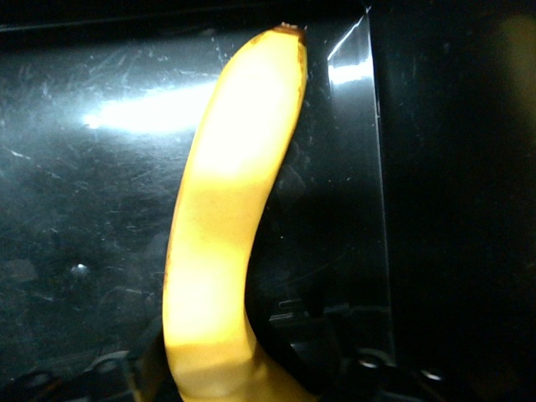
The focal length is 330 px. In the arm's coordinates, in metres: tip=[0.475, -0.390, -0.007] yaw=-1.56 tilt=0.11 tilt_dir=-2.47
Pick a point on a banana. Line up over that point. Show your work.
Banana: pixel (219, 362)
Spot straight below the gripper: (250, 327)
Gap right in the picture ≈ -0.012 m
Gap up in the picture ≈ 0.008 m, after correcting for the viewing angle (in raw pixels, the point is below the landing spot)
Picture right, in the arm's axes = (cos(yaw), sin(yaw)) = (cos(-1.56), sin(-1.56)) = (0.011, -1.000)
Picture up, in the arm's axes = (-sin(yaw), cos(yaw)) = (1.000, 0.011)
Move = gap right × picture right + gap up × picture up = -0.012 × (0.011, -1.000) + 0.008 × (1.000, 0.011) = (0.008, 0.012) m
Target = tip + move = (0.475, -0.390) + (0.008, 0.012) = (0.483, -0.378) m
Length of the move = √(0.008² + 0.012²) = 0.014 m
Lined up before the move (within 0.02 m)? 0.014 < 0.02, so yes
